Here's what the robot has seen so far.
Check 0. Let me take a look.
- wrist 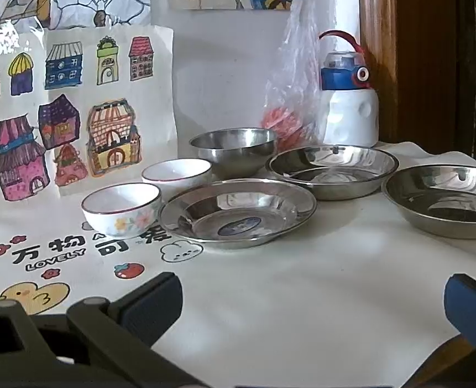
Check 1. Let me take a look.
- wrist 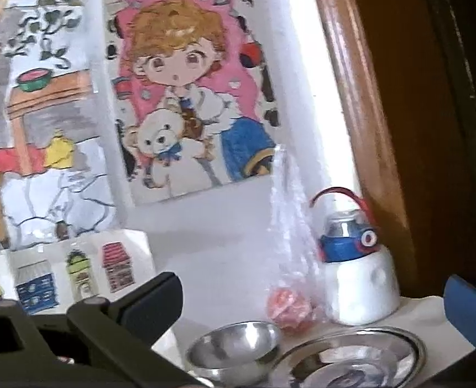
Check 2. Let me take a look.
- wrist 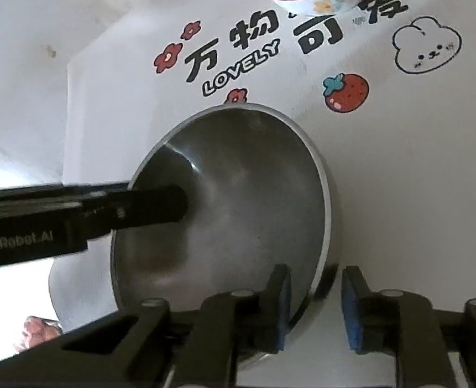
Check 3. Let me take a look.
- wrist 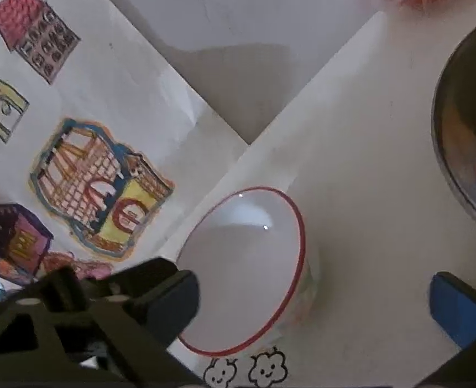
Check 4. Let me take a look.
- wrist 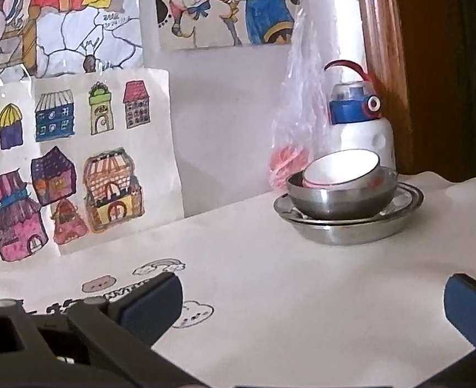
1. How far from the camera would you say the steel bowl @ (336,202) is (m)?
0.412m
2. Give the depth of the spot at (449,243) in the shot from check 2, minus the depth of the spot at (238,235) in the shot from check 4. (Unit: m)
-0.333m
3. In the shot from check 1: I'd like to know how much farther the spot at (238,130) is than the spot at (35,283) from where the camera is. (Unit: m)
0.154m
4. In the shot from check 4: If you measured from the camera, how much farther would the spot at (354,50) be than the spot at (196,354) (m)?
0.400m
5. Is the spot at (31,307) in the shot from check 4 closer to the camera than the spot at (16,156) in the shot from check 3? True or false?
false
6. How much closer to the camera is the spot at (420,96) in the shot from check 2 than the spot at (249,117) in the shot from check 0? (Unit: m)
0.500m
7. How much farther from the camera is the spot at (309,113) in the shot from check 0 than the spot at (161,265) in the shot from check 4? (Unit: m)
0.171m
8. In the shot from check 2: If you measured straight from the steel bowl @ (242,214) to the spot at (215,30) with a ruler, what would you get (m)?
0.195m
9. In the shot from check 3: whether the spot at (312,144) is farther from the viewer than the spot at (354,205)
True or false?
true
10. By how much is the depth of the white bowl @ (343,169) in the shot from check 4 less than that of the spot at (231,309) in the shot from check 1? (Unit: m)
0.158m
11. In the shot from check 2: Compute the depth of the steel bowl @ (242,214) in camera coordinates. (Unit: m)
0.194m
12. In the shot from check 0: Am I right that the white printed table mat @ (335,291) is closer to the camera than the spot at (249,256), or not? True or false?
true
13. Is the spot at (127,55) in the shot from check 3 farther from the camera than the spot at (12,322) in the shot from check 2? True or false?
false
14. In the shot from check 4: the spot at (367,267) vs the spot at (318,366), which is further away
the spot at (367,267)
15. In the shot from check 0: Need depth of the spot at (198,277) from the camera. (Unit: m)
0.341m
